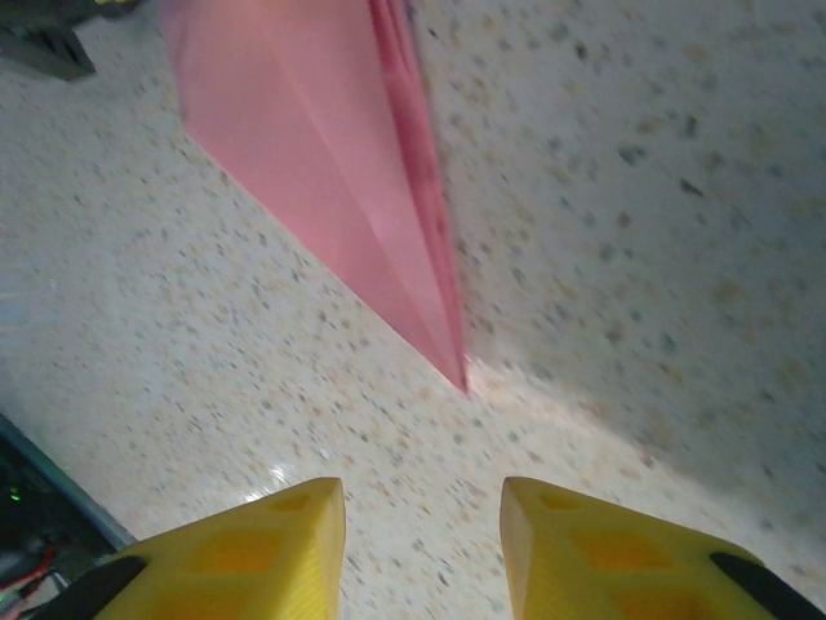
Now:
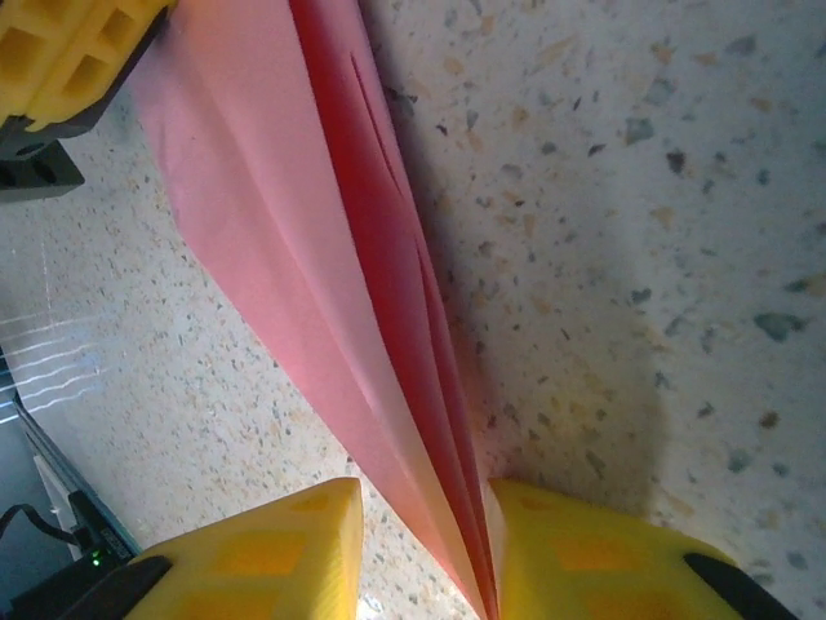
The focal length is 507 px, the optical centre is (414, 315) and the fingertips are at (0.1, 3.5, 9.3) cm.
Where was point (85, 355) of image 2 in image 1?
[39, 271]
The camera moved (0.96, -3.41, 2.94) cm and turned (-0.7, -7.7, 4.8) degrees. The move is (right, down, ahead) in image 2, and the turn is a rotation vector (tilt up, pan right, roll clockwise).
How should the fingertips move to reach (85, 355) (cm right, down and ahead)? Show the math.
Match in image 1: (39, 271)
Lens distortion: small
Corrected for the turn = (39, 271) rotated by (0.7, 7.7, -4.8) degrees = (133, 295)
Disparity in y = 295 - 355 = -60 px
Pixels from centre = 295 - 315 = -20 px
Depth = (focal length * move down - pixels from centre * move ahead) / disparity = (507 * (-3.41) - (-20) * 2.94) / (-60) = (-1728.87 - (-58.8)) / (-60) = -1670.07 / (-60) = 27.8 cm
Right of the camera: about -18.3 cm
Down from the camera: about 2.3 cm
From the fingertips = (right, down, depth) - fingertips = (-18.3, 2.3, 27.8) - (0.1, 3.5, 9.3) = (-18.4, -1.2, 18.5) cm
Between the fingers? no
